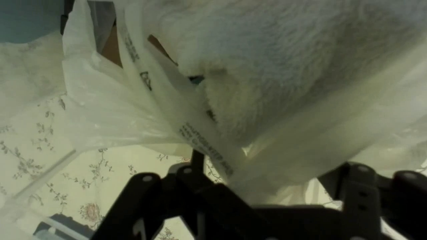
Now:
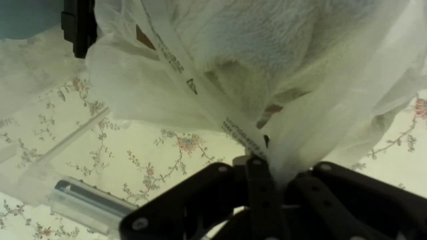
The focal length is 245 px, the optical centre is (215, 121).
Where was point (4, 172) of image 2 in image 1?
out of view
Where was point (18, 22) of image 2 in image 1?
[17, 25]
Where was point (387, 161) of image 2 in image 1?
hidden
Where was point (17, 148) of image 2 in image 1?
[14, 158]
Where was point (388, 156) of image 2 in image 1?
hidden
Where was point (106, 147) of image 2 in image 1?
[107, 161]
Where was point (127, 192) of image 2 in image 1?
hidden
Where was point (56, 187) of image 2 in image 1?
[35, 232]
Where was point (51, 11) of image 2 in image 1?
[53, 14]
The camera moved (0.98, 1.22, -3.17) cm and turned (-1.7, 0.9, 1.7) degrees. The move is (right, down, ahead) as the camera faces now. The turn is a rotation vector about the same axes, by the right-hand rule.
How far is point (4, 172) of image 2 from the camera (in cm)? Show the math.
Same point in image 1: out of view, so can't triangulate
Depth ≈ 52.9 cm
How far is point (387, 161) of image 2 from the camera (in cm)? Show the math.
Same point in image 1: hidden, so can't triangulate
Depth ≈ 33.8 cm
